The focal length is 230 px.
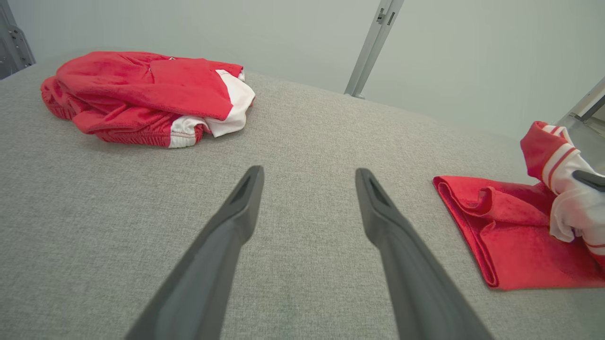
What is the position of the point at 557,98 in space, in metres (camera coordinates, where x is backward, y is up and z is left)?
(-0.825, 0.243, -0.976)

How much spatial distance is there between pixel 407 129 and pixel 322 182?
0.228 meters

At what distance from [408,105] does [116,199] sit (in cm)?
87.2

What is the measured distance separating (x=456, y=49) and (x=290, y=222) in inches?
31.83

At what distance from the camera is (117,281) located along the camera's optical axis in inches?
5.72

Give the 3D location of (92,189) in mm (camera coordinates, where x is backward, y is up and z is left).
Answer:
(-179, -22, 166)

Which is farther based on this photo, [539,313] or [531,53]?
[531,53]

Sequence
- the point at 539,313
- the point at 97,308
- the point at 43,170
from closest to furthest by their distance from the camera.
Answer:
the point at 97,308, the point at 43,170, the point at 539,313

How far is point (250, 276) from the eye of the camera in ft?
0.549

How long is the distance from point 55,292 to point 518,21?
1.077 m

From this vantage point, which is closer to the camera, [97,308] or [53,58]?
[97,308]

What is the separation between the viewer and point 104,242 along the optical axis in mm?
157

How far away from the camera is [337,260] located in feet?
0.627

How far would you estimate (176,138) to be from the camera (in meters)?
0.219

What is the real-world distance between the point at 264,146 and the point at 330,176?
80 mm

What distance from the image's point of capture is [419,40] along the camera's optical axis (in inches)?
26.84

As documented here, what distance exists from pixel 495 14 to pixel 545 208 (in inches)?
26.36

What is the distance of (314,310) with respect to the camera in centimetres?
16.4

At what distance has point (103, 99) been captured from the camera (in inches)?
7.67

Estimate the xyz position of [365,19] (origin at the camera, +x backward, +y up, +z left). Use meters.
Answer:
(-0.626, 0.393, -0.176)

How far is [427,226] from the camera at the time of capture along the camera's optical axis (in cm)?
23.7

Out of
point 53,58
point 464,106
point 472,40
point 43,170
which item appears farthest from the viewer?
point 464,106

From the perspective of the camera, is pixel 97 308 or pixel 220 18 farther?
pixel 220 18
